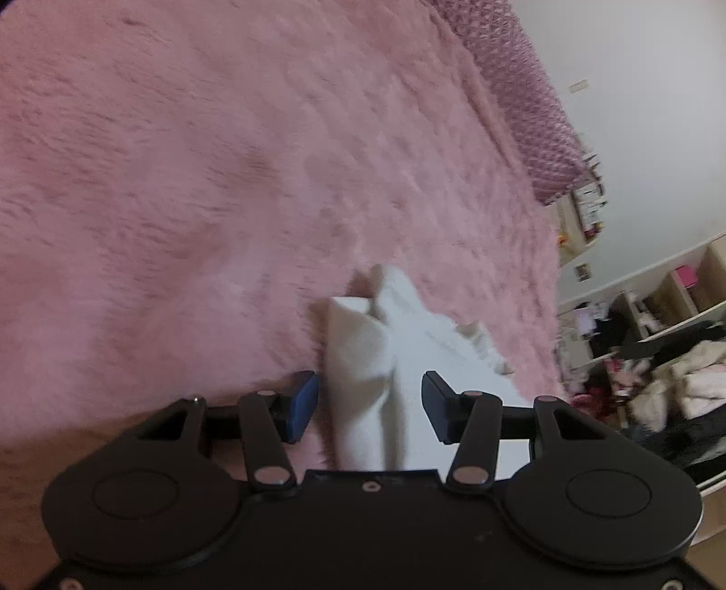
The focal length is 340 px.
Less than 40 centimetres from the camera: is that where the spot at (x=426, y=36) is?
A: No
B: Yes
A: No
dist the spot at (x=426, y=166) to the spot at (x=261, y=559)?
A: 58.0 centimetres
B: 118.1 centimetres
A: 58.0 centimetres
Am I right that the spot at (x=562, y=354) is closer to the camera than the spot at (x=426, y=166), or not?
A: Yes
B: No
B: No
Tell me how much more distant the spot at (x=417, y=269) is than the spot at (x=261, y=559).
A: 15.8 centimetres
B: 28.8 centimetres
B: 28.8 centimetres
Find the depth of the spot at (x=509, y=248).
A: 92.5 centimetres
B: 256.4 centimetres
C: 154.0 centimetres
A: 92.5 centimetres
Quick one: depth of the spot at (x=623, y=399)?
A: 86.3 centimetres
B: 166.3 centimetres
B: 166.3 centimetres
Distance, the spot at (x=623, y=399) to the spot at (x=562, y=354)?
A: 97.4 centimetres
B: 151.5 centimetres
A: 97.4 centimetres
